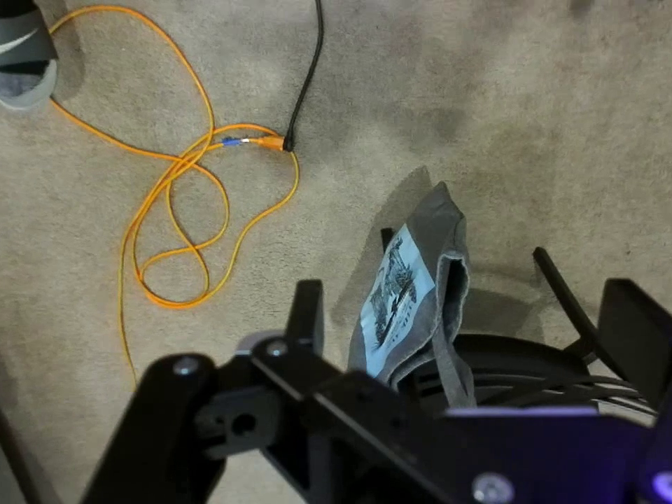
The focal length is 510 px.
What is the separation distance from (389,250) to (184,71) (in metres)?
0.625

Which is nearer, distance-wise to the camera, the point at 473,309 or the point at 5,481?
the point at 473,309

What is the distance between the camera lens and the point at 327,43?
1.118 m

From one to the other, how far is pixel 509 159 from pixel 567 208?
196 mm

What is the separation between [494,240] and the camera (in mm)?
1265

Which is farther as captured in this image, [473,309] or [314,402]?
[473,309]

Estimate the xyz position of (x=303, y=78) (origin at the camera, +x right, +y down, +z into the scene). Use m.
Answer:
(-0.071, -0.384, 1.145)

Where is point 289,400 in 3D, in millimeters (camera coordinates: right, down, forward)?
(-9, 30, 102)

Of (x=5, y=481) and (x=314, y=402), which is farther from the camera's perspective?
(x=5, y=481)

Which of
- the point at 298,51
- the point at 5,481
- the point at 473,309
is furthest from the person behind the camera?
the point at 5,481

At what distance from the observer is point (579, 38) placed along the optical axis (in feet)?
3.592

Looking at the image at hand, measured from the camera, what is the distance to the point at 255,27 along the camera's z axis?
43.74 inches

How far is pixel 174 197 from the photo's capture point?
1244mm

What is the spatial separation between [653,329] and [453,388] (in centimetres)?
44.6

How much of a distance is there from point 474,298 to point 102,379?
3.348 ft

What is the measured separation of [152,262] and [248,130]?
41.5 centimetres

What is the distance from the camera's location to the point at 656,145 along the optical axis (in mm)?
1172

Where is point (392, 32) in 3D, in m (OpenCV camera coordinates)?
(0.123, -0.475, 1.106)

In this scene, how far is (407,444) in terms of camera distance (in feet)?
0.260

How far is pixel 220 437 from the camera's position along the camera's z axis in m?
0.115

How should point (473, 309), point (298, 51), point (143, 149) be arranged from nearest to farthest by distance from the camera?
point (298, 51) → point (143, 149) → point (473, 309)

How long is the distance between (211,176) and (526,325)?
894 mm

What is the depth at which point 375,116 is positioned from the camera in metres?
1.169
